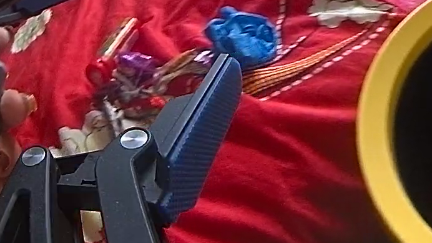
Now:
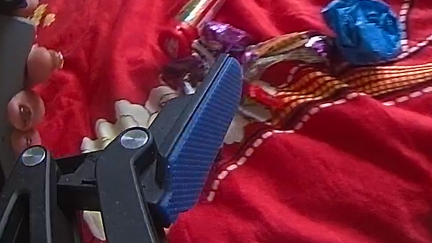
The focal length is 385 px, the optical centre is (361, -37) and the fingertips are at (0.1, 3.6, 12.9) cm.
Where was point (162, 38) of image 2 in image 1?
[87, 72]
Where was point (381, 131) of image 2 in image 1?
[256, 121]
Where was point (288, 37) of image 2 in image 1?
[182, 55]
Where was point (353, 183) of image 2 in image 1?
[237, 166]
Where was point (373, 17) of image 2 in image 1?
[249, 29]
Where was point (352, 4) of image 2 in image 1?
[228, 20]
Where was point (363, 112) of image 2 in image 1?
[240, 108]
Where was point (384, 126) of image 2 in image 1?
[258, 117]
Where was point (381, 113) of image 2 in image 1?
[254, 106]
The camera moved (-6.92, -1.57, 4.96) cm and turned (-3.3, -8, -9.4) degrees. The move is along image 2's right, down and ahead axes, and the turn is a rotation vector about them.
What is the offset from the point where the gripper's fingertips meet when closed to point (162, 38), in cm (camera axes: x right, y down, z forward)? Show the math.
Same point in image 1: (87, 72)
Lens distortion: too large to triangulate
Depth ≈ 28.2 cm
Right of the camera ≈ -16.5 cm
Down from the camera ≈ 6.1 cm
From the fingertips = (right, down, depth) - fingertips = (-16.5, 6.1, 28.2) - (0.1, 3.6, 12.9) = (-16.6, 2.5, 15.3) cm
Between the fingers? no
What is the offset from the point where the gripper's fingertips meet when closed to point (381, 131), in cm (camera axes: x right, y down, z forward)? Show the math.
Same point in image 1: (256, 121)
Lens distortion: too large to triangulate
Depth ≈ 22.3 cm
Right of the camera ≈ 1.3 cm
Down from the camera ≈ 10.4 cm
From the fingertips = (right, down, depth) - fingertips = (1.3, 10.4, 22.3) - (0.1, 3.6, 12.9) = (1.2, 6.8, 9.4) cm
Between the fingers? no
